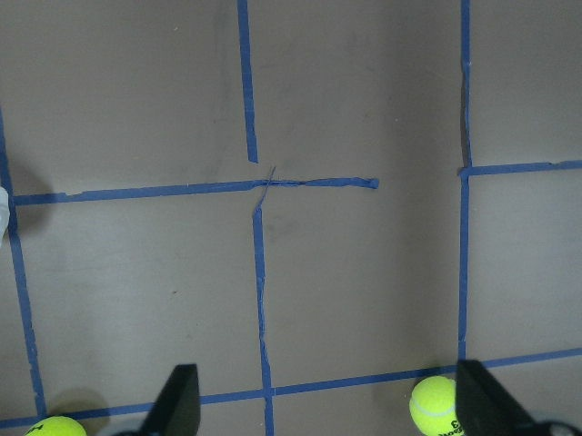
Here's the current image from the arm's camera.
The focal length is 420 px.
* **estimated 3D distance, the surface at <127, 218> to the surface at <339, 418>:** 33.7 cm
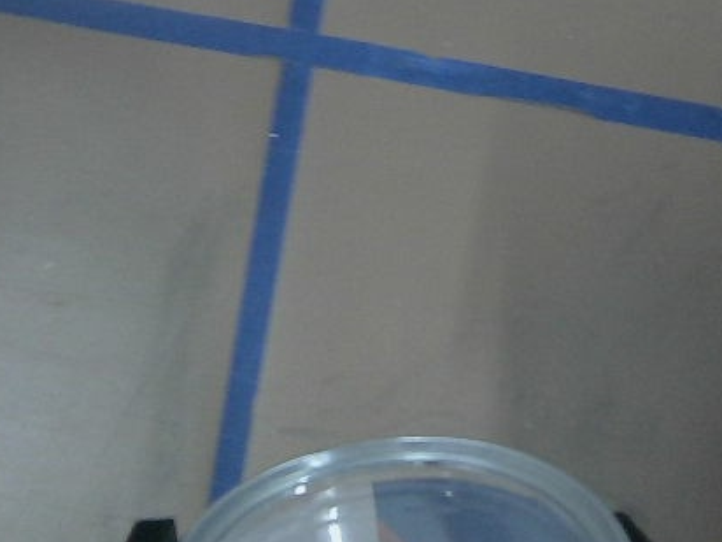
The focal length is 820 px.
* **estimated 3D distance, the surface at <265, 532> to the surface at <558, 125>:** 15.4 cm
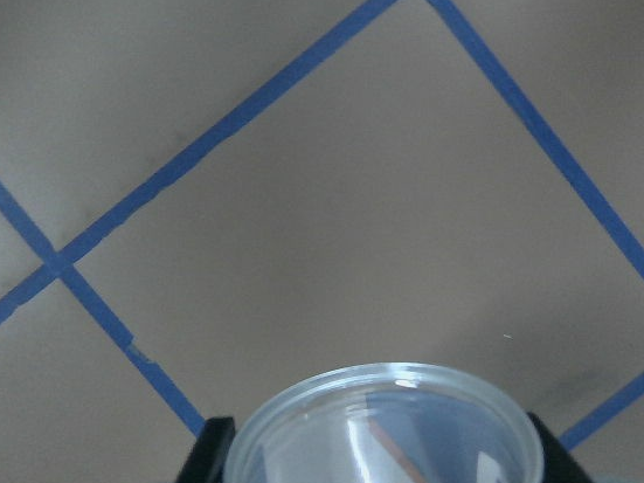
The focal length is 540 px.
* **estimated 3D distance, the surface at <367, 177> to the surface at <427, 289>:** 6.7 cm
